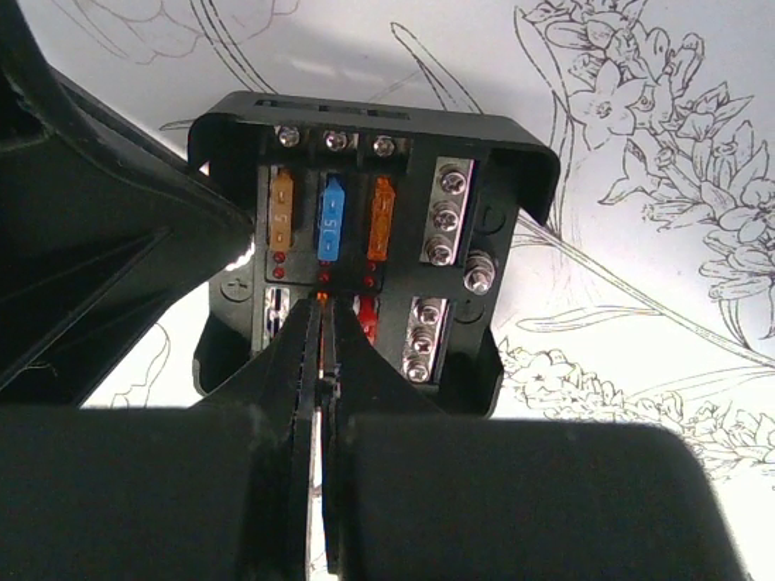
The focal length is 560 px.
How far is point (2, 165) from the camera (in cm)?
7.2
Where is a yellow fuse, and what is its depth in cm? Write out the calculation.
Location: (384, 193)
Edges: (375, 259), (386, 178)
Apparent span = √((386 − 375)² + (259 − 178)²) = 82 px
Actual span ≈ 2.2 cm
Distance = focal length × actual span ÷ apparent span = 560 × 2.2 ÷ 82 = 15.0 cm
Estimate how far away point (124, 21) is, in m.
0.151
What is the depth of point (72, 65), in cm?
15.6
